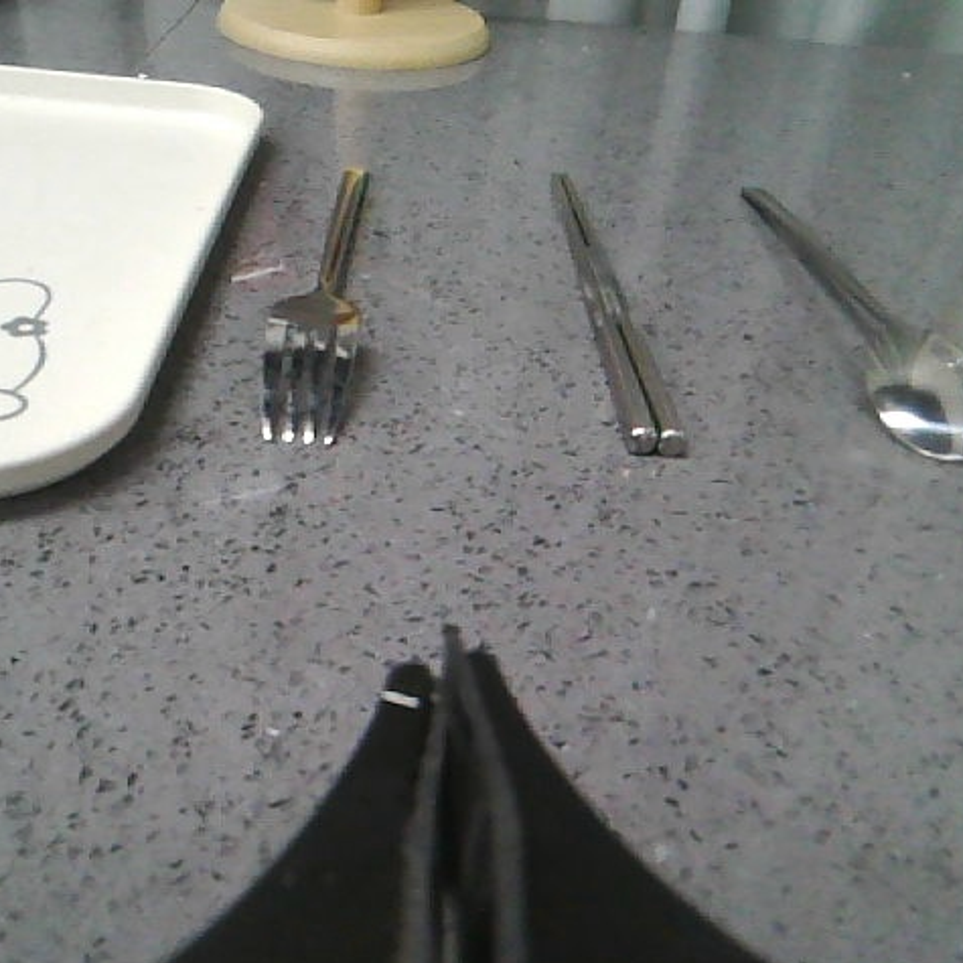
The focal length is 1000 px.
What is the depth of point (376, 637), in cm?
18.8
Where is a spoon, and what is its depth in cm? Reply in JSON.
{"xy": [893, 345], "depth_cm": 29.6}
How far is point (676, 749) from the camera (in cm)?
17.3
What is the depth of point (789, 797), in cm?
16.6
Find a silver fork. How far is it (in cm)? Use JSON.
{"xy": [317, 327], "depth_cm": 25.4}
